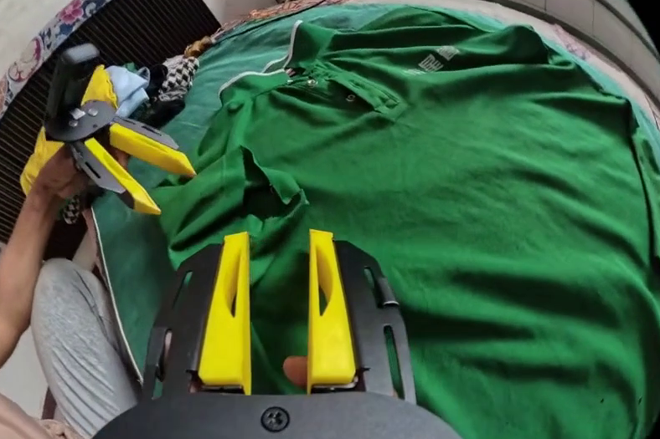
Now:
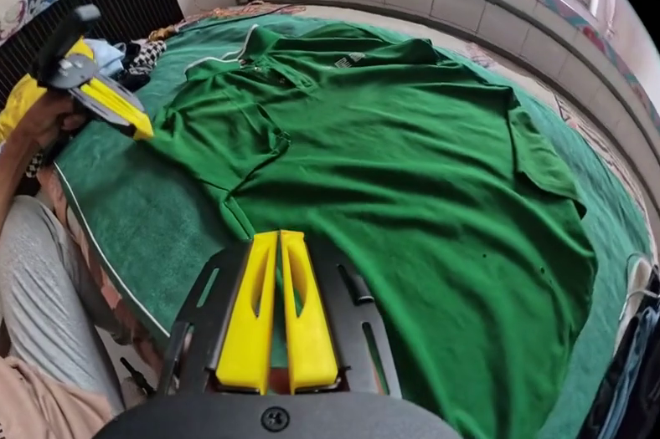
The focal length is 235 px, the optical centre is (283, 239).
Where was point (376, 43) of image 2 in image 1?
[465, 31]
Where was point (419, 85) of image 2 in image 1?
[536, 98]
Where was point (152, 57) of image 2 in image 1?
[184, 77]
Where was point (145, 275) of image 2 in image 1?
hidden
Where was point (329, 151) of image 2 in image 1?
[440, 235]
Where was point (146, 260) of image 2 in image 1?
hidden
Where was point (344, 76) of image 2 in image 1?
[442, 86]
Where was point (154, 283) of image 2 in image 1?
hidden
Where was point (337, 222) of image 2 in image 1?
[446, 373]
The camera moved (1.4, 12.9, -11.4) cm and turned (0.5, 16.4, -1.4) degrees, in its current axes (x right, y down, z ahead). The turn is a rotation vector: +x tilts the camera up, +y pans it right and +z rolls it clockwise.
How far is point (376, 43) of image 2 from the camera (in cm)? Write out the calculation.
Same point in image 1: (465, 31)
Lens distortion: too large to triangulate
Depth by eye ≈ 42.1 cm
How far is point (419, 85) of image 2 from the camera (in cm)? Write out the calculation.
Same point in image 1: (536, 98)
Lens distortion: too large to triangulate
Depth by eye ≈ 37.1 cm
